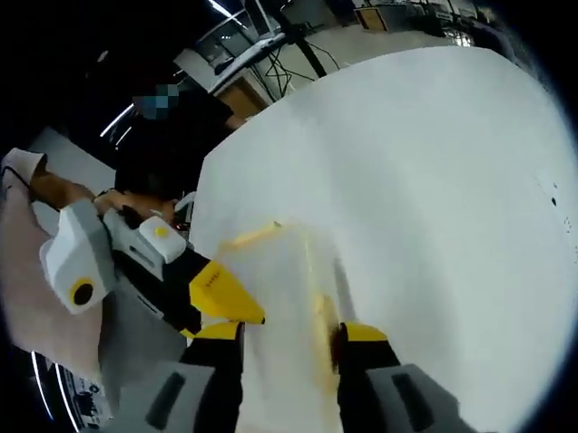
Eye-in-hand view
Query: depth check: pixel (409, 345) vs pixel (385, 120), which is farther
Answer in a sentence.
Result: Pixel (385, 120) is further away.
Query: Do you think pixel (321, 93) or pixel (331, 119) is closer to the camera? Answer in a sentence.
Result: Pixel (331, 119) is nearer the lens.
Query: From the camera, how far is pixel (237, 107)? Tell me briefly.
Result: 1.614 meters from the camera.
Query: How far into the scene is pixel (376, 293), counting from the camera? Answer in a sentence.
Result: I'd estimate 0.146 meters.
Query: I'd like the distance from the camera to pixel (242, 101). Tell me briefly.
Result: 1.575 meters or so.
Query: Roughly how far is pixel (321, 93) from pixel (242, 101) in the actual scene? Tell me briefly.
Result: Around 1.584 meters.
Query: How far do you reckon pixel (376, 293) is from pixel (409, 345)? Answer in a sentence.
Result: I'd say 0.060 meters.
